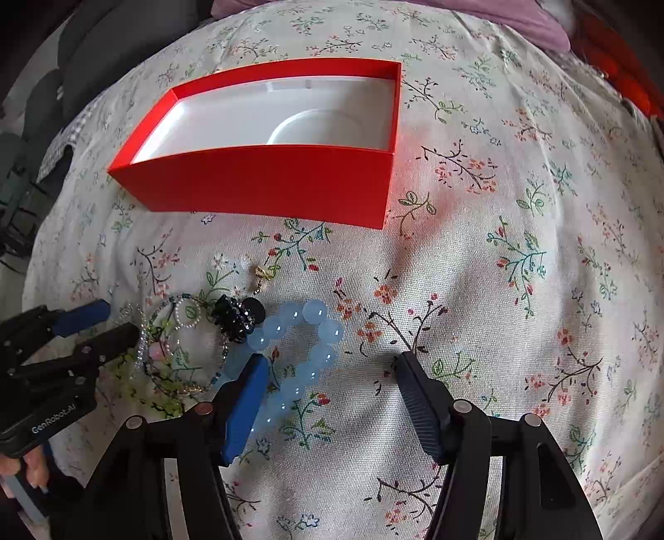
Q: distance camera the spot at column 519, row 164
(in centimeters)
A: The camera is 13.2 cm from the spot at column 519, row 164.
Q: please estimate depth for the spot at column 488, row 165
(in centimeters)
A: Depth: 13.4 cm.
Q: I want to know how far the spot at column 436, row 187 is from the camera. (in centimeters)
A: It's about 13.6 cm away.
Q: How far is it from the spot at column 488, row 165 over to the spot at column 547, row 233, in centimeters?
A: About 6.0 cm, straight-line.
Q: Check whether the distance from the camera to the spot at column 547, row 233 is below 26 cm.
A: Yes
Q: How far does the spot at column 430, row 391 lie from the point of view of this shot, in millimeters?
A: Estimated at 79 mm.
